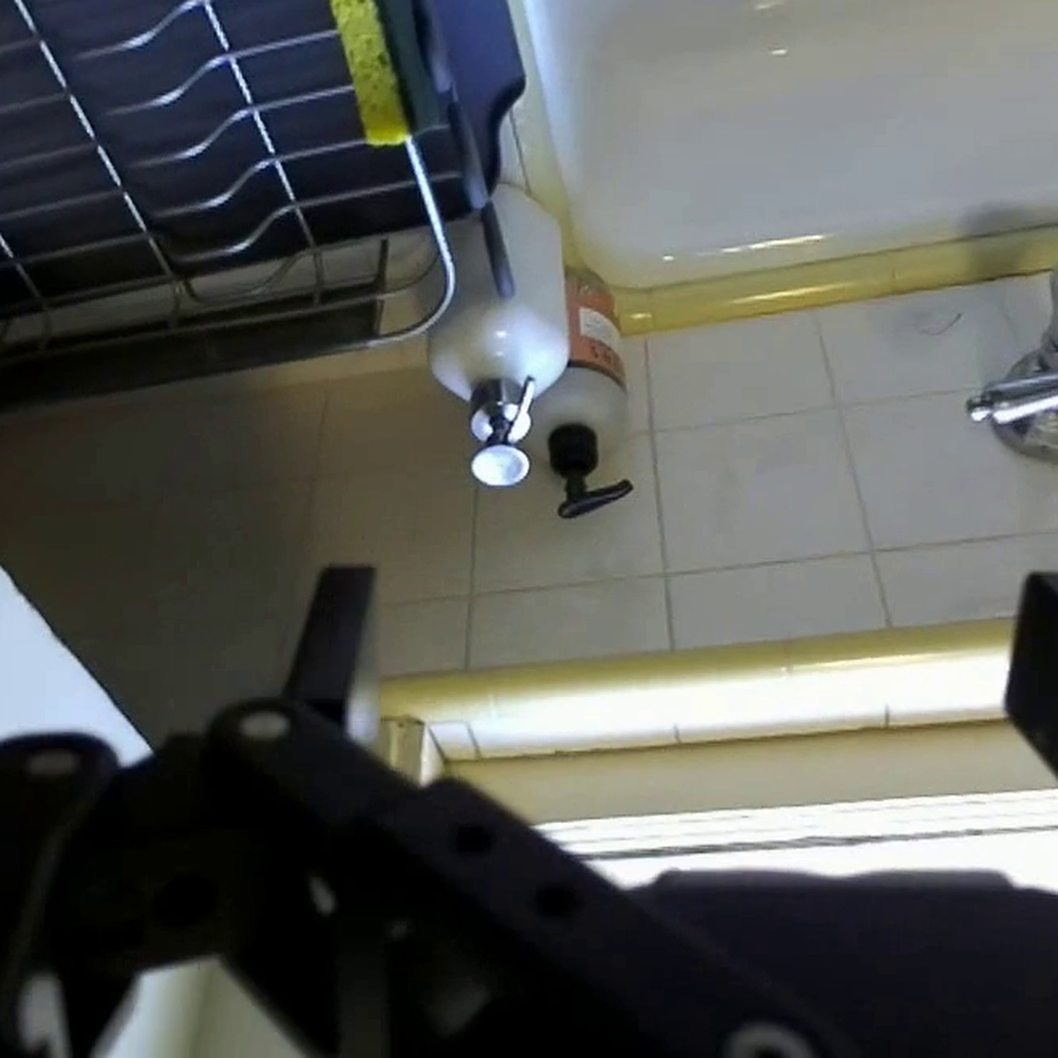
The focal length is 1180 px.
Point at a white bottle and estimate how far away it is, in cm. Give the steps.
Pixel: (497, 337)
Opposite edges: (437, 320), (567, 352)
Apparent span = √((567 - 437)² + (352 - 320)²) = 134 px
Real span ≈ 7.1 cm
Distance from the camera = focal length × real span / apparent span = 1180 × 7.1 / 134 = 62.5 cm
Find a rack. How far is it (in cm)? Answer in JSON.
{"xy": [2, 100], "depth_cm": 59.9}
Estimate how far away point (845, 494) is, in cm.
64.9
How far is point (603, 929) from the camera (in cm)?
8.0
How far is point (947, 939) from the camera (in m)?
0.089
